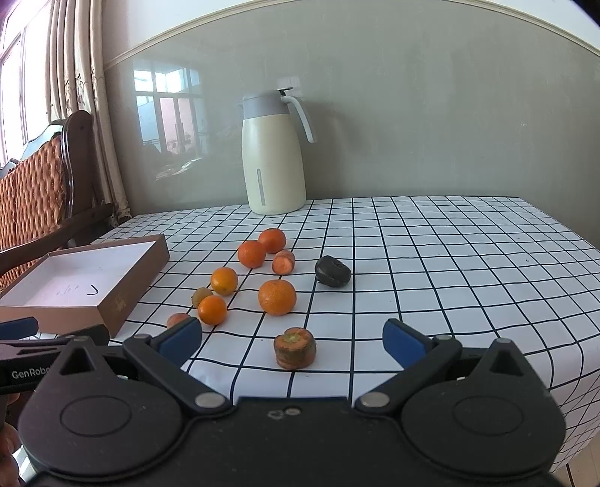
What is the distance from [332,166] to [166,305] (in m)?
0.51

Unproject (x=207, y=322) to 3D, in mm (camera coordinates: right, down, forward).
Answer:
(-89, 71, 275)

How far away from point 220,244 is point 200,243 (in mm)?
52

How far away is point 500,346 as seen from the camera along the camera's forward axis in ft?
0.23

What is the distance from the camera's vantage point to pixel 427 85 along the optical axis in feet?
1.76

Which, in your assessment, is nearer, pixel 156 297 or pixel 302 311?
pixel 302 311

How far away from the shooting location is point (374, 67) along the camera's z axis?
1.791ft

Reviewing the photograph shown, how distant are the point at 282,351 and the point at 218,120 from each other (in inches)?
26.13

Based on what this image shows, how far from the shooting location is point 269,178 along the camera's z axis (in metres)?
0.57

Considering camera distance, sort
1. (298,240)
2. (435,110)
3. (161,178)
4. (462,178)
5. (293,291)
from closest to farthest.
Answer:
(293,291) → (298,240) → (435,110) → (462,178) → (161,178)

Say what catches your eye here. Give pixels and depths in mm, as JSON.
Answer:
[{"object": "carrot stub", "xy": [294, 348], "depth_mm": 213}, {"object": "empty brown box", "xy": [124, 299], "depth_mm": 304}, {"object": "dark fruit", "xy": [332, 271], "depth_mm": 316}, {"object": "cream thermos jug", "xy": [273, 153], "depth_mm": 556}]

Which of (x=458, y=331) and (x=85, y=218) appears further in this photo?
(x=85, y=218)

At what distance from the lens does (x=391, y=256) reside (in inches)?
14.93

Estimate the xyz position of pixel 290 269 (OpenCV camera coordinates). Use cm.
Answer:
(-0.5, 2.0, 36.1)

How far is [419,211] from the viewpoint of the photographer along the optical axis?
1.755ft

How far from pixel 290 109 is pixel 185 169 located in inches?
14.04

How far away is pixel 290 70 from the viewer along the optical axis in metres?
0.59

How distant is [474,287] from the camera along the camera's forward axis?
0.917 feet
